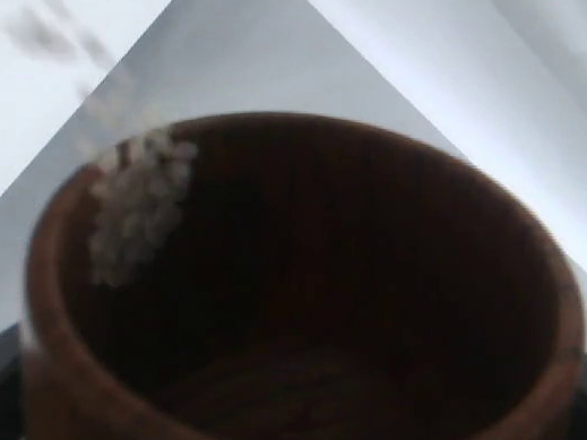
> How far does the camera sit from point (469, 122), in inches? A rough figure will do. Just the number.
14
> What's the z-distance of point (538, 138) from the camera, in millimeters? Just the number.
339
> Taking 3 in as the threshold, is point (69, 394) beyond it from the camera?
Nope.
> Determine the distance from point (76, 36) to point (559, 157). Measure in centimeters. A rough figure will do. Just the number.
28
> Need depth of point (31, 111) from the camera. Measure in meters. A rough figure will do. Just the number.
0.30
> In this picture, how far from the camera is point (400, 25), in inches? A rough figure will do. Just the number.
13
